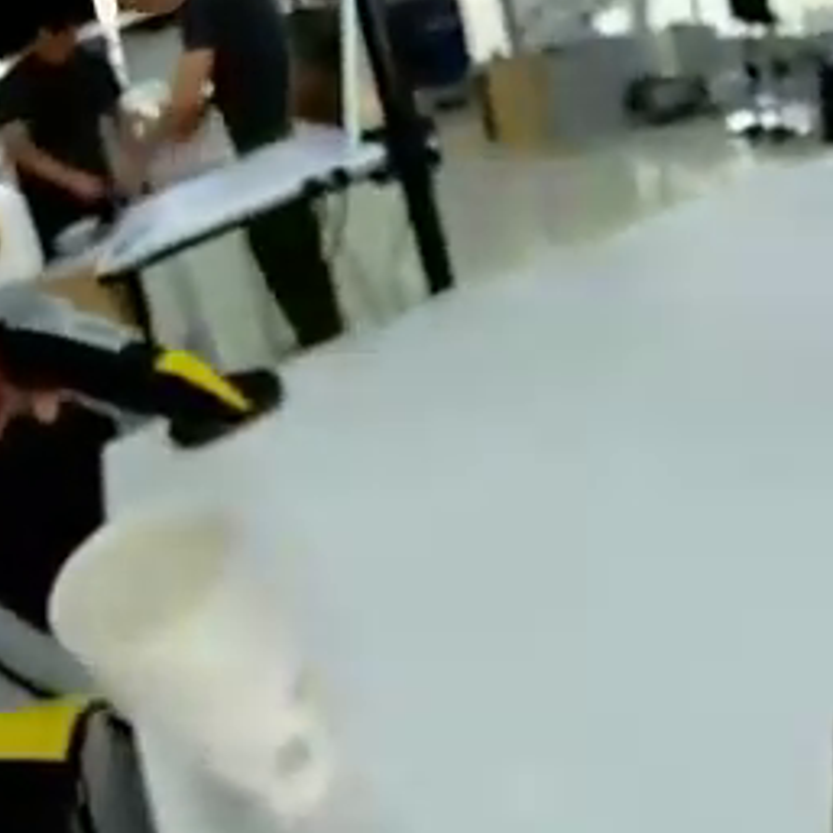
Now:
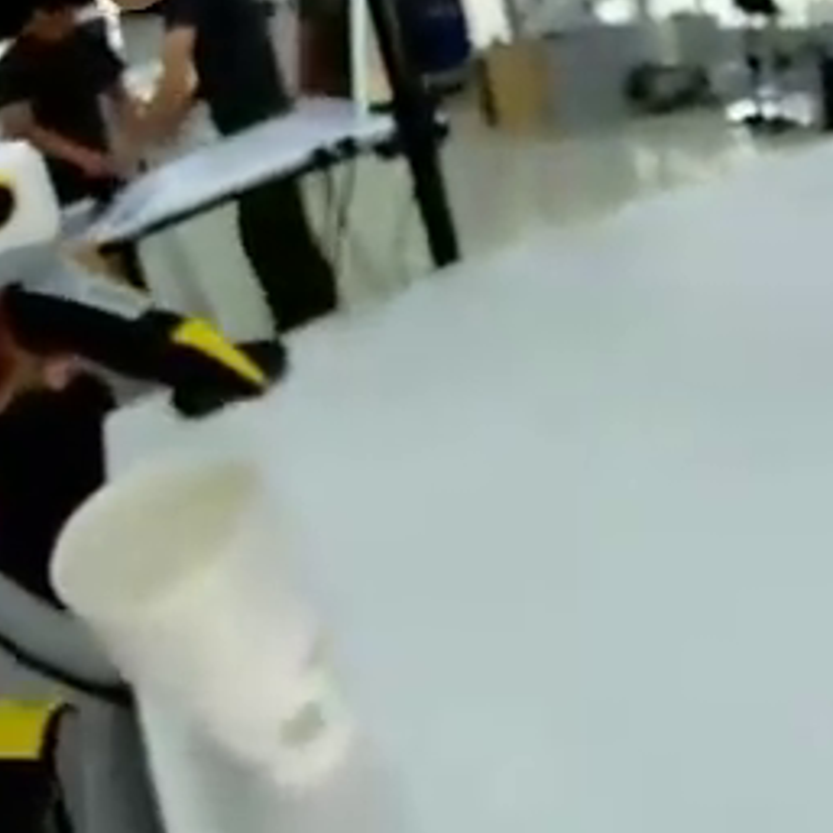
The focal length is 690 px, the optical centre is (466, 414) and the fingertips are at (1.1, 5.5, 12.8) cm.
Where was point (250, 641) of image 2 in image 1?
[240, 676]
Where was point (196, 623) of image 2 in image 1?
[186, 662]
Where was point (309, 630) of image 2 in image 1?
[294, 667]
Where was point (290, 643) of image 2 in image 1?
[278, 677]
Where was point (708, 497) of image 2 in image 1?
[695, 523]
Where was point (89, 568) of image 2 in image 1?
[83, 612]
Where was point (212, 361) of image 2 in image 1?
[202, 392]
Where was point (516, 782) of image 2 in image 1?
[499, 806]
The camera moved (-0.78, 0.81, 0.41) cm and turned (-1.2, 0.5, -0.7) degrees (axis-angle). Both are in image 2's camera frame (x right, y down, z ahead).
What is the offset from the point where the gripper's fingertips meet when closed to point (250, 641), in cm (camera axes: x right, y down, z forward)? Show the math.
In image 1: (240, 676)
Lens distortion: too large to triangulate
Estimated depth ≈ 18.0 cm
Right of the camera ≈ -6.1 cm
Down from the camera ≈ 6.4 cm
Offset = (right, down, depth) - fingertips = (-6.1, 6.4, 18.0) - (1.1, 5.5, 12.8) = (-7.2, 0.9, 5.2) cm
Between the fingers? no
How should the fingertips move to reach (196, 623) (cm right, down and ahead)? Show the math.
In image 1: (186, 662)
Lens distortion: too large to triangulate
Estimated depth ≈ 16.9 cm
Right of the camera ≈ -7.3 cm
Down from the camera ≈ 5.6 cm
Offset = (right, down, depth) - fingertips = (-7.3, 5.6, 16.9) - (1.1, 5.5, 12.8) = (-8.4, 0.1, 4.1) cm
Between the fingers? no
